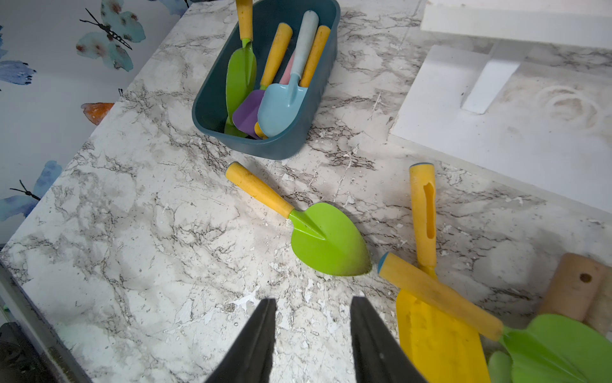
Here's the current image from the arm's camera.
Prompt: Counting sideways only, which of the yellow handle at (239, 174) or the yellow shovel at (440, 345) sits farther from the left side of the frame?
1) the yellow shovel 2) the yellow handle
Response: 1) the yellow shovel

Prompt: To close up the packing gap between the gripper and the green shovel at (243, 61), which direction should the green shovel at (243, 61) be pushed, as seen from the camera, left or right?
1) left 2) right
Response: 2) right

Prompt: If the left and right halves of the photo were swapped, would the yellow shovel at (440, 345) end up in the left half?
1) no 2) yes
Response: 2) yes

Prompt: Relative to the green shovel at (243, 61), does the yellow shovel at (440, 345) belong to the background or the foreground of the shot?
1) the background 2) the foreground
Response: 2) the foreground

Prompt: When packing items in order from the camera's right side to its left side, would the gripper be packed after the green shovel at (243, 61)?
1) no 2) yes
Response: 1) no

